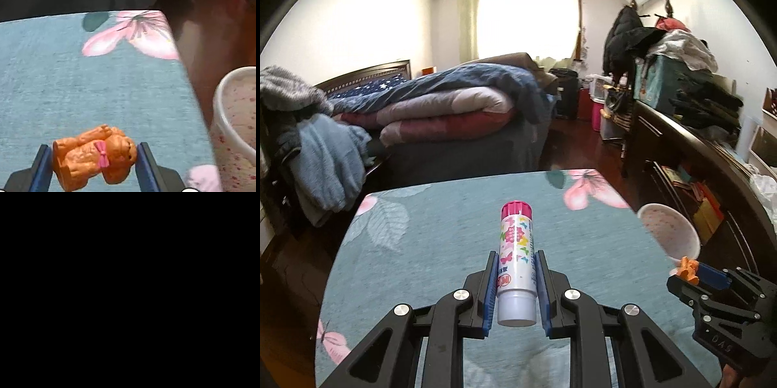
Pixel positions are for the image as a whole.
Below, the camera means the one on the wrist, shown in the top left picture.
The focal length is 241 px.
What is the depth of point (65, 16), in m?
0.43
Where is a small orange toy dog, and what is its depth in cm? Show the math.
Location: (95, 162)
Opposite edges: (54, 171), (135, 147)
Span in the image = sqrt((135 - 54)^2 + (171 - 147)^2) = 84 px
Actual span ≈ 3.9 cm
Distance = focal length * actual span / span in the image = 241 * 3.9 / 84 = 11.2 cm
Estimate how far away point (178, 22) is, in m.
1.37
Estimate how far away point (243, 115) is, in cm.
46.1
